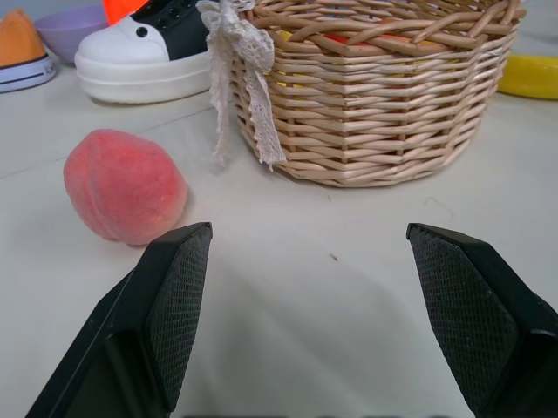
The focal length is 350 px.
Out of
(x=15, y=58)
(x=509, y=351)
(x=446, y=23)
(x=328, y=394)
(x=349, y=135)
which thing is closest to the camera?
(x=509, y=351)

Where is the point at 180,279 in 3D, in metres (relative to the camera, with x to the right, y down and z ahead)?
(-0.022, 0.015, 0.076)

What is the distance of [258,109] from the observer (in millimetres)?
212

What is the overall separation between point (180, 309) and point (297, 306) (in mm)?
98

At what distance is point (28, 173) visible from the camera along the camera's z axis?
274mm

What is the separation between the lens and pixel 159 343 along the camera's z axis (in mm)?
64

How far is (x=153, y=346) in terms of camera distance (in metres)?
0.06

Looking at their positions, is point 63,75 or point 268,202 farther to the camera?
point 63,75

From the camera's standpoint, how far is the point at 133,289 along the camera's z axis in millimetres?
66

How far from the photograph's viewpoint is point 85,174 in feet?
0.59

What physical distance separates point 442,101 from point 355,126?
0.05 m

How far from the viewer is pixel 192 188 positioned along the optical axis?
0.802 ft

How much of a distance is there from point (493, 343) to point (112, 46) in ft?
1.29

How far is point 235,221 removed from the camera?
0.706 feet

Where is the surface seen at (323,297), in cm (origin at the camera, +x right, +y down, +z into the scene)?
(2.2, 4.2, 16.8)

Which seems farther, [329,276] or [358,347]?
[329,276]

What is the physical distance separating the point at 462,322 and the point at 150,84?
35.8 cm
